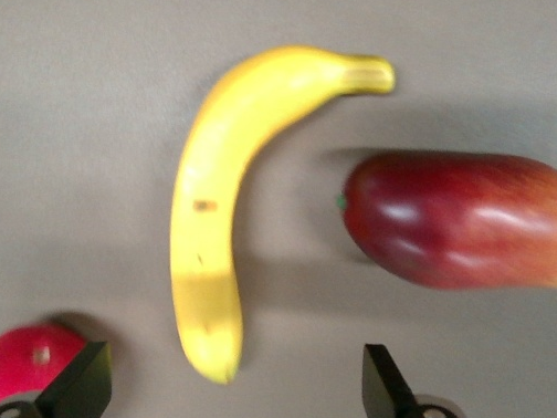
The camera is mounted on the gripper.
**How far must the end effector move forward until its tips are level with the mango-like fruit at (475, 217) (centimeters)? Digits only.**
1.5

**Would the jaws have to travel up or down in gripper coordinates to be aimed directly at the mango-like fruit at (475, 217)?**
up

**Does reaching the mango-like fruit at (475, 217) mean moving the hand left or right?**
right

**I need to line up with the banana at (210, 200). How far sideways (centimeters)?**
left: 1.5

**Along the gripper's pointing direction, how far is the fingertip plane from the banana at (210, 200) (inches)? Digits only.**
1.8

